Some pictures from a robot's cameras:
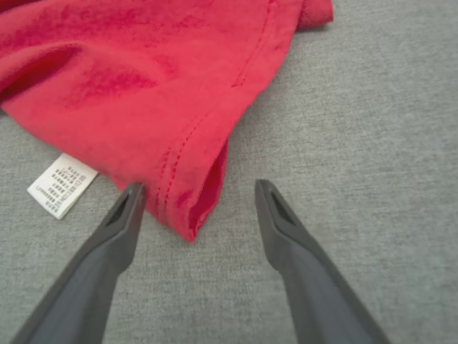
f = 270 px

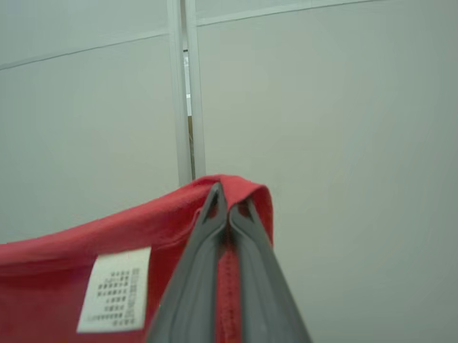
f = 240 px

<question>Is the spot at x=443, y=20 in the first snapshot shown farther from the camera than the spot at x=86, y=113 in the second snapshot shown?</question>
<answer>Nope.</answer>
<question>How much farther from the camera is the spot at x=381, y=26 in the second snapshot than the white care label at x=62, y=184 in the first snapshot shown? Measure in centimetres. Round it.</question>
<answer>46</answer>
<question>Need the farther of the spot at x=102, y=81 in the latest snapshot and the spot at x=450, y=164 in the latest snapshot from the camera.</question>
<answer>spot at x=102, y=81 in the latest snapshot</answer>
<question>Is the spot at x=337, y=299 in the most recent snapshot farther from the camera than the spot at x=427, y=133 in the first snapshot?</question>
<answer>Yep.</answer>
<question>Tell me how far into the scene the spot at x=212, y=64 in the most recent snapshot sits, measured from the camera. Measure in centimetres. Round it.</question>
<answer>64</answer>
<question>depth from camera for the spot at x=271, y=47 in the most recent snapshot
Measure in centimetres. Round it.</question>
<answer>61</answer>
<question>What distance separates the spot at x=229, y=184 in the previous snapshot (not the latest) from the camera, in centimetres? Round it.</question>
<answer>12</answer>
